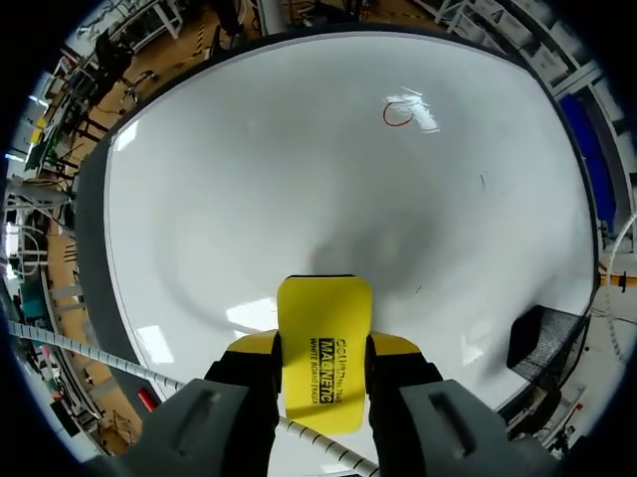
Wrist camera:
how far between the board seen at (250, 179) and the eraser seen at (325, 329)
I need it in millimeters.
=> ~135 millimeters
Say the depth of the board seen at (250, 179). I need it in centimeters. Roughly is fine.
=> ~17 centimeters
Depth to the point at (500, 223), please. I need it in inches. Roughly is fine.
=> ~6 inches
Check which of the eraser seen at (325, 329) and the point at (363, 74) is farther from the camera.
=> the point at (363, 74)
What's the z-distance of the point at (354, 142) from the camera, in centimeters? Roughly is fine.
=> ~16 centimeters
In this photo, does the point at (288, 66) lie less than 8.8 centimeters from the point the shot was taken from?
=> no
